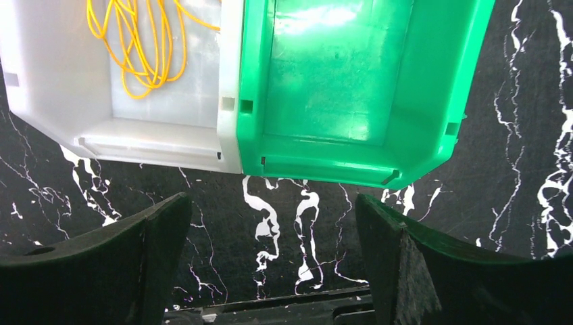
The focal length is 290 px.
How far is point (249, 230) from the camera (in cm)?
26.7
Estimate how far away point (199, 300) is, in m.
0.293
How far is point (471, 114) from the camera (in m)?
0.235
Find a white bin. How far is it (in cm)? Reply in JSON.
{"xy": [171, 128], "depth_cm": 22.3}
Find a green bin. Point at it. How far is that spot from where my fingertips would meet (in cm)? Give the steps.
Where the fingertips would meet: at (271, 200), depth ≈ 14.9 cm
Green bin: at (359, 66), depth ≈ 22.1 cm
Ahead = object depth − fingertip depth = 22.1 − 14.9 = 7.2 cm
Right of the fingertips ≈ 6.3 cm
Down from the fingertips ≈ -9.3 cm
Distance = √(ahead² + right² + down²) = √(7.2² + 6.3² + (-9.3)²) = 13.3 cm
